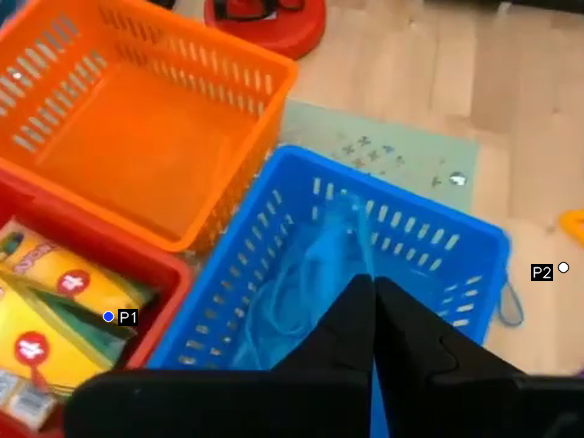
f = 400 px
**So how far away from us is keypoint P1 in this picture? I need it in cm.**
Around 18.7 cm.

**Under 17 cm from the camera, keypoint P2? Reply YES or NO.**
NO.

